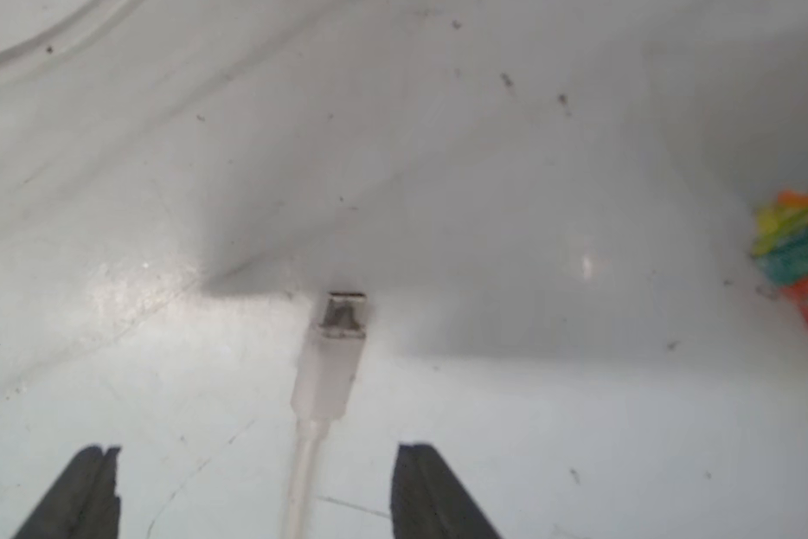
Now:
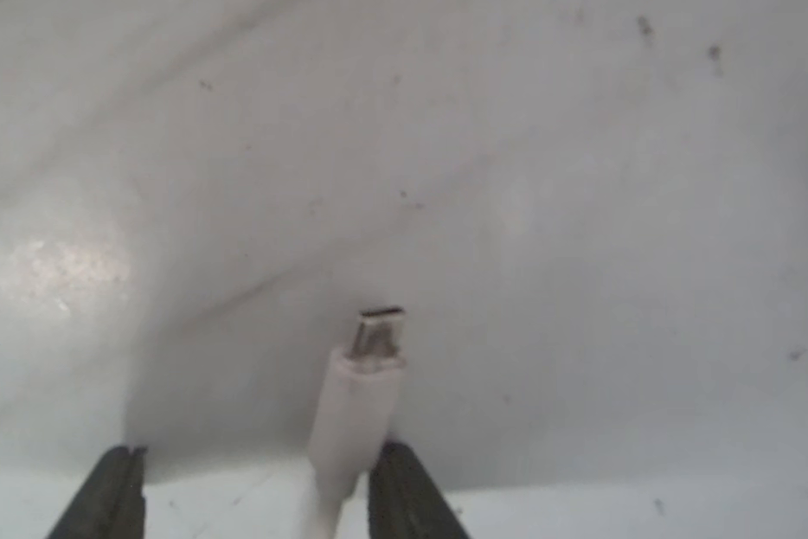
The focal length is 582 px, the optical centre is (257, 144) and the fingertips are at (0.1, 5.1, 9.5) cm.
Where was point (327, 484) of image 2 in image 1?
[305, 430]
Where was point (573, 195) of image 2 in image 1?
[469, 203]
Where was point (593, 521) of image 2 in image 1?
[521, 483]
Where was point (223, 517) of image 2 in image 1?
[222, 454]
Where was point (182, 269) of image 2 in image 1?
[187, 250]
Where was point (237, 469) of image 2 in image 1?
[231, 412]
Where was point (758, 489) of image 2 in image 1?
[657, 467]
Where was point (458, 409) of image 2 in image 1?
[403, 372]
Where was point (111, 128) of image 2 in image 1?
[138, 146]
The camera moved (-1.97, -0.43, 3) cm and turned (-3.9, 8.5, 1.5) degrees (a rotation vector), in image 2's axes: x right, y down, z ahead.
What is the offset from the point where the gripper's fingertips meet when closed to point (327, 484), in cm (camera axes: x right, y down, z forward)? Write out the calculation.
In image 1: (305, 430)
Lens distortion: small
Without the rotation = (305, 430) rotated by (3.9, -8.5, -1.5) degrees = (225, 382)
Parallax in x = 225 - 327 = -102 px
Pixels from centre = 225 - 257 = -32 px
Depth = (focal length * move right - pixels from centre * move ahead) / parallax = (582 * (-1.97) - (-32) * 3) / (-102) = (-1146.54 - (-96)) / (-102) = -1050.54 / (-102) = 10.3 cm
Right of the camera: about 1.2 cm
Down from the camera: about 5.6 cm
From the fingertips = (right, down, depth) - fingertips = (1.2, 5.6, 10.3) - (0.1, 5.1, 9.5) = (1.1, 0.5, 0.8) cm
If I closed now, would that point be between the fingertips? yes
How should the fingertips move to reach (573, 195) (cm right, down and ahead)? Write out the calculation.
In image 1: (469, 203)
Lens distortion: small
Without the rotation = (469, 203) rotated by (3.9, -8.5, -1.5) degrees = (376, 157)
Parallax in x = 376 - 573 = -197 px
Pixels from centre = 376 - 257 = 119 px
Depth = (focal length * move right - pixels from centre * move ahead) / parallax = (582 * (-1.97) - 119 * 3) / (-197) = (-1146.54 - 357) / (-197) = -1503.54 / (-197) = 7.6 cm
Right of the camera = (x - centre x) * depth / focal length = (573 - 257) * 7.6 / 582 = 4.1 cm
Down from the camera = (y - centre y) * depth / focal length = (195 - 144) * 7.6 / 582 = 0.7 cm
From the fingertips = (right, down, depth) - fingertips = (4.1, 0.7, 7.6) - (0.1, 5.1, 9.5) = (4.0, -4.4, -1.9) cm
If I closed now, would that point be between the fingertips? no
